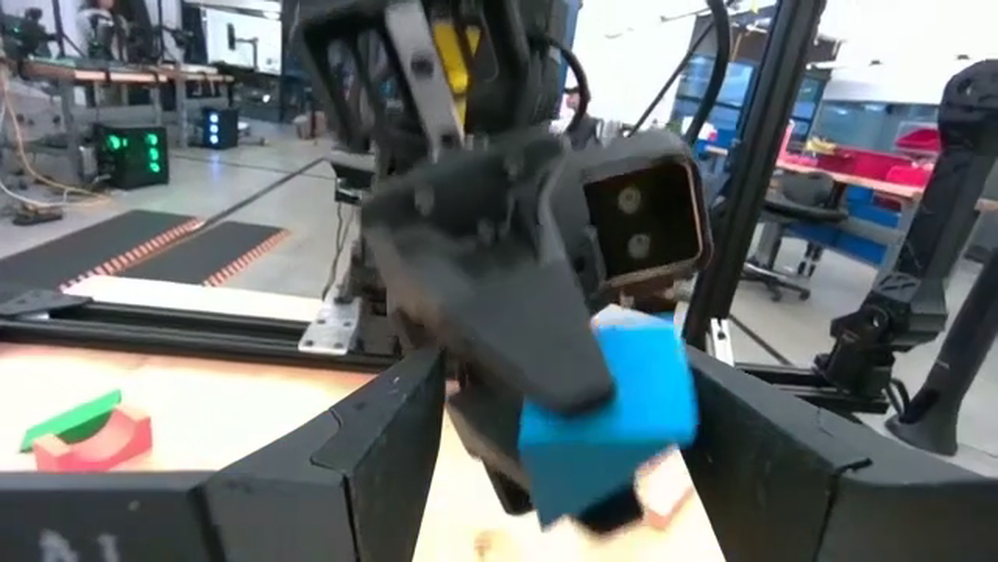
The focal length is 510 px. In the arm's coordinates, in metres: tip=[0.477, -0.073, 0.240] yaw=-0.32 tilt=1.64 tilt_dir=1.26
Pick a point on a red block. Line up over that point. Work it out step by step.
Red block: at (122, 439)
Where the gripper would land: (549, 374)
Offset right in the image ~ -0.266 m
Offset up in the image ~ 0.223 m (as if seen from straight overhead; perspective puts the point's pixel below the landing spot)
Image right, in the arm's axes = (cos(yaw), sin(yaw)) = (cos(-0.32), sin(-0.32)) = (0.949, -0.315)
Image up, in the arm's axes = (-sin(yaw), cos(yaw)) = (0.315, 0.949)
Move = offset right * image right + offset up * image up = -0.266 * (0.949, -0.315) + 0.223 * (0.315, 0.949) = (-0.182, 0.295) m
Target = tip + move = (0.477, -0.073) + (-0.182, 0.295) = (0.295, 0.222) m
Distance to move = sqrt((-0.182)**2 + 0.295**2) = 0.347 m
Lined up already (within 0.02 m)? 0.347 >= 0.02, so no
